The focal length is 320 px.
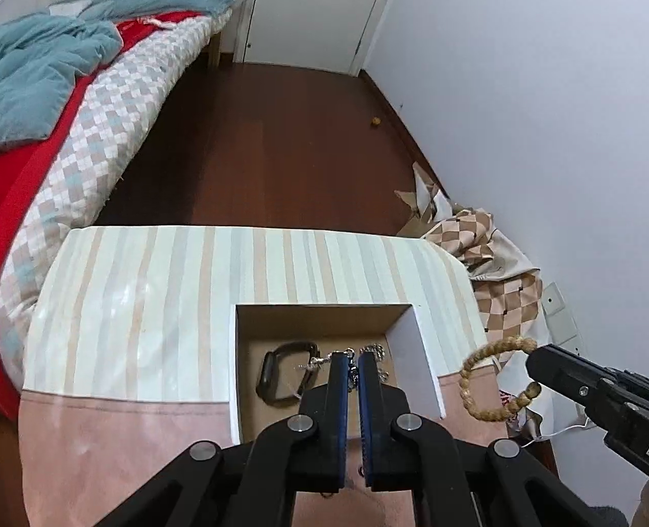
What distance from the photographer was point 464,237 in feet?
2.457

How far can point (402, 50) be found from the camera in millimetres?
1524

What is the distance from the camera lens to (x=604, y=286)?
0.569m

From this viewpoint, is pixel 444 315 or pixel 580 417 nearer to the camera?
pixel 444 315

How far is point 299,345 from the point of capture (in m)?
0.313

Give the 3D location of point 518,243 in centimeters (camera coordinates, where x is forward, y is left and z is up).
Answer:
(88.6, -63.1, 7.2)

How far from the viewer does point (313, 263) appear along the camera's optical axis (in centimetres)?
40.0

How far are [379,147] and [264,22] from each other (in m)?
1.274

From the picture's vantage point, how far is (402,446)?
7.2 cm

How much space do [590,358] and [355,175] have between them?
44.12 inches

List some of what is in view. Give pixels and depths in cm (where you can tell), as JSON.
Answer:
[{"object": "counter", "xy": [144, 300], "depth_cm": 31.3}, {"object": "bead bracelet", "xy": [491, 377]}, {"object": "watch", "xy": [272, 372], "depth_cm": 27.5}, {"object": "open box", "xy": [419, 341], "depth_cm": 28.8}]

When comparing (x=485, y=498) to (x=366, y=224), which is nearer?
(x=485, y=498)

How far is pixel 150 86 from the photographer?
598 millimetres

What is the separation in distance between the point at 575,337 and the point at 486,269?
33.8 centimetres

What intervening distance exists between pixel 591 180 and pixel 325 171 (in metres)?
0.998

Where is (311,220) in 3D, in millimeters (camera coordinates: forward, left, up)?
(1092, 47, 151)

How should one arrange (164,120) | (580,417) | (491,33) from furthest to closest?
(164,120), (491,33), (580,417)

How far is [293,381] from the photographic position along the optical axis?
0.996ft
